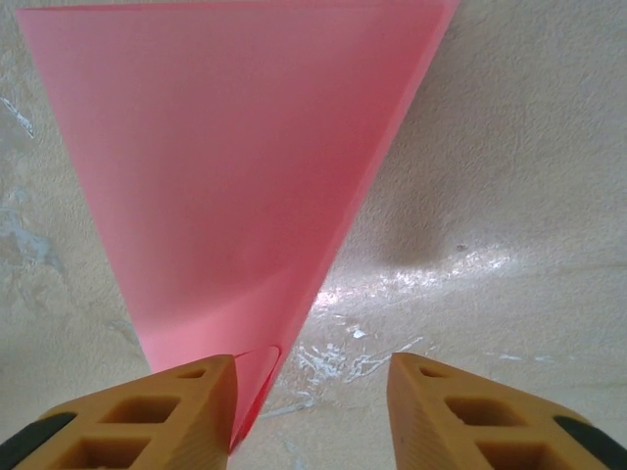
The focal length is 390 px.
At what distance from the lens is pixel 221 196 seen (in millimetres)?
112

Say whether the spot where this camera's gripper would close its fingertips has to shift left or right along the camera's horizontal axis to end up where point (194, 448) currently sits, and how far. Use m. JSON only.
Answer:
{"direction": "left", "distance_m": 0.020}

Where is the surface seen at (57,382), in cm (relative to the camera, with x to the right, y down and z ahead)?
(-10.5, 6.2, 15.9)

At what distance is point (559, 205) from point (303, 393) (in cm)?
10.4

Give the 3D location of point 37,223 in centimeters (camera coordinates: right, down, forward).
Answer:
(-9.0, -0.3, 12.6)

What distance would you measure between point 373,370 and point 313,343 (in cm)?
2.3

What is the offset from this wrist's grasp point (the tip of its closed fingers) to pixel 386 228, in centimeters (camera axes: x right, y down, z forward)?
(2.1, -3.5, 1.6)

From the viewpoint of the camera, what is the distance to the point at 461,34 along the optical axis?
0.288ft

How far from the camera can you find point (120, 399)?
70 mm

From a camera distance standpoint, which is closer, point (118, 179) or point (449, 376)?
point (449, 376)

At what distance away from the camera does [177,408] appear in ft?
0.22

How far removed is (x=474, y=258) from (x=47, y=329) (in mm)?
155

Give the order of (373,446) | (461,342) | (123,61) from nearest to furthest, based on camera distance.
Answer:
1. (123,61)
2. (461,342)
3. (373,446)

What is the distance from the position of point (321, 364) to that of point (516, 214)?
0.08 m

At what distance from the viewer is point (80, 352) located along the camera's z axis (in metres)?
0.15

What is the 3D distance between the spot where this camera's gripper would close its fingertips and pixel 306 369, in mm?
45

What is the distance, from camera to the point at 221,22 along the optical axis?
0.300 feet

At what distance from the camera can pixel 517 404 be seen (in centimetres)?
6.7

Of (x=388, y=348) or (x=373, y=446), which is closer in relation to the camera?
(x=388, y=348)

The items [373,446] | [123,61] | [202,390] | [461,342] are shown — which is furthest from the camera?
[373,446]

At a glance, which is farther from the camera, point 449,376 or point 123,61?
point 123,61

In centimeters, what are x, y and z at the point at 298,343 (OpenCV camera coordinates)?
(-0.4, 3.8, 13.2)

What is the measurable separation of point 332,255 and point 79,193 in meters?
0.08

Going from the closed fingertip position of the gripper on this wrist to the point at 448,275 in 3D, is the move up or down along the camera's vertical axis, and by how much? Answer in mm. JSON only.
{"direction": "up", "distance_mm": 21}

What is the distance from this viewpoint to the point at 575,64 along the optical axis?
0.285 feet

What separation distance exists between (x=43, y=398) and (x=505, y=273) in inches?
7.42

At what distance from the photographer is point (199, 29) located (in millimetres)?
93
